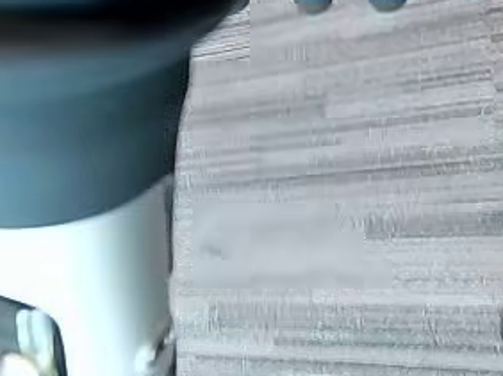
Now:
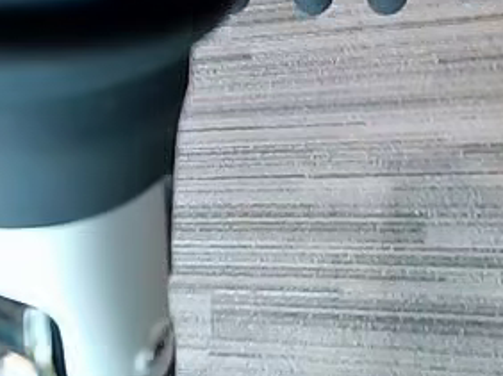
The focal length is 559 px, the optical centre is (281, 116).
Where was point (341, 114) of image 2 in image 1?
[263, 22]
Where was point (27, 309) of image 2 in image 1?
on the gripper
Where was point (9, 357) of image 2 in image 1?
on the gripper
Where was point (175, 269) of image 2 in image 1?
hidden
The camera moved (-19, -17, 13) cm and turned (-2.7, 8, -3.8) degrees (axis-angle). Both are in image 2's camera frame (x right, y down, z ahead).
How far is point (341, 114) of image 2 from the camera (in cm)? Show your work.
Same point in image 1: (263, 22)
Lens distortion: small
With the camera's turn undone = (263, 22) rotated by (2.7, -8, 3.8) degrees = (191, -10)
Disparity in x = 191 - 341 = -150 px
Pixels from centre = 191 - 281 = -90 px
Depth = (focal length * move right - pixels from centre * move ahead) / disparity = (559 * (-19) - (-90) * 13) / (-150) = (-10621 - (-1170)) / (-150) = -9451 / (-150) = 63.0 cm
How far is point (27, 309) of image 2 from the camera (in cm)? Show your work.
Same point in image 1: it moves with the camera, so can't triangulate
Depth ≈ 8.1 cm
